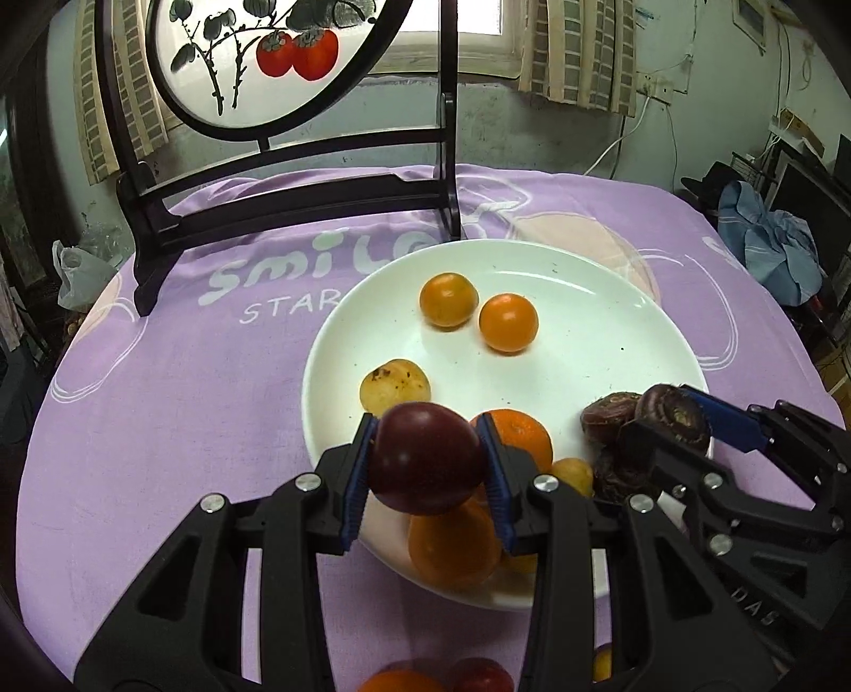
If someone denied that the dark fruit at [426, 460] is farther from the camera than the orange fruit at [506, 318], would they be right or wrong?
right
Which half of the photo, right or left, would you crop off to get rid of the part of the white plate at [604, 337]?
right
